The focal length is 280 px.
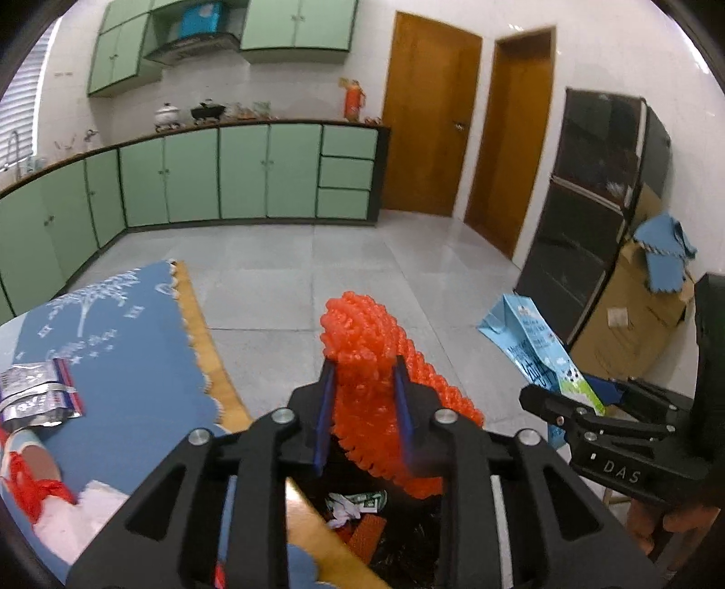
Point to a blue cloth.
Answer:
[127, 344]

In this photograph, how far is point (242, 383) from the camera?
0.797 m

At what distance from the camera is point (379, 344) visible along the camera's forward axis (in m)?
0.107

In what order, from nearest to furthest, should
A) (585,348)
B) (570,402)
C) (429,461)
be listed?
(429,461)
(570,402)
(585,348)

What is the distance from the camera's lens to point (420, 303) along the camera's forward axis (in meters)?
1.296

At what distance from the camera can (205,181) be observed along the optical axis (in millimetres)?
1647

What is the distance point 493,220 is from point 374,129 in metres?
1.394

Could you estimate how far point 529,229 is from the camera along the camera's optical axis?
1.721 meters

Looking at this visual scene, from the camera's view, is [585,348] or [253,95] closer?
[585,348]

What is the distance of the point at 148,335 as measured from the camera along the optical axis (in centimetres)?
24.4

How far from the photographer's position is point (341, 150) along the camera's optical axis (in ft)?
5.639

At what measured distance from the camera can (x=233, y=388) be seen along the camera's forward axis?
0.231 meters

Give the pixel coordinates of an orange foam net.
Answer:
[367,326]

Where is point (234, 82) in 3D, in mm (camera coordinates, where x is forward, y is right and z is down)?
(1642, -1105, -1828)

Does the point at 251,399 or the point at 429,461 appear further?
the point at 251,399

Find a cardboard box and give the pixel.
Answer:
(635, 317)

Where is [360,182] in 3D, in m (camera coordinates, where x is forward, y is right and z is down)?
(1.876, -0.031, -0.816)

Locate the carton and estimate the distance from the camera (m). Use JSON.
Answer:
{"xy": [530, 335], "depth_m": 0.162}

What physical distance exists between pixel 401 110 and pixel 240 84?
4.726 feet

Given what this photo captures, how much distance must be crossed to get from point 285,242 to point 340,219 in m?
0.503

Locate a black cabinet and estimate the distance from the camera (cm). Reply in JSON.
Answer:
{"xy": [589, 226], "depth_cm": 85.2}

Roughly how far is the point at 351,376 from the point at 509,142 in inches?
104.26
